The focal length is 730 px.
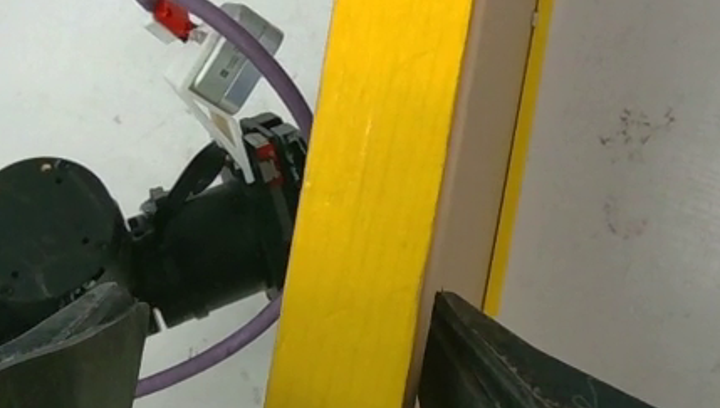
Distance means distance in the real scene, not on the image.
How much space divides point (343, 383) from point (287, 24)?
1.366 feet

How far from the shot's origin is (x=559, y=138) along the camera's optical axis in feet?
1.351

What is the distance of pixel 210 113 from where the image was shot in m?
0.314

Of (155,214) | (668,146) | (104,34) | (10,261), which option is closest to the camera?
(10,261)

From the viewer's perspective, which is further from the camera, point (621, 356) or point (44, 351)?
point (621, 356)

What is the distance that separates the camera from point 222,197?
32.9cm

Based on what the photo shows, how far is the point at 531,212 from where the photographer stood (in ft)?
1.366

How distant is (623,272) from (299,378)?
12.61 inches

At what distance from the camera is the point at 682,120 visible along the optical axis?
38.7 centimetres

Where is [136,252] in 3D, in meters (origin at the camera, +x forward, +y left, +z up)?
(0.307, 0.097, -0.021)

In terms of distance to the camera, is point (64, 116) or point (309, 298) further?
point (64, 116)

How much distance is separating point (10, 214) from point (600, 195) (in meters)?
0.294

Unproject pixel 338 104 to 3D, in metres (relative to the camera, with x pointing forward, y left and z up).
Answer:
(0.112, 0.004, 0.015)

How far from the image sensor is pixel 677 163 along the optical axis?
15.26 inches

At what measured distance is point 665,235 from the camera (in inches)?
15.30

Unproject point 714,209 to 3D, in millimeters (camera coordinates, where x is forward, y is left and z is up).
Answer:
(380, -175, -3)

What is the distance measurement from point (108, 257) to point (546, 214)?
0.801 ft

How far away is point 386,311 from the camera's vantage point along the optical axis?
109 mm

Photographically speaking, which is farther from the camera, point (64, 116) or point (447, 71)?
point (64, 116)

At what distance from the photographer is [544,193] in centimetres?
41.4

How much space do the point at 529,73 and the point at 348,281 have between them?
0.334 m

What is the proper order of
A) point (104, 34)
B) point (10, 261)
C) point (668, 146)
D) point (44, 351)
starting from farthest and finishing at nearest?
point (104, 34)
point (668, 146)
point (10, 261)
point (44, 351)

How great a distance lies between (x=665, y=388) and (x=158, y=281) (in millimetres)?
260
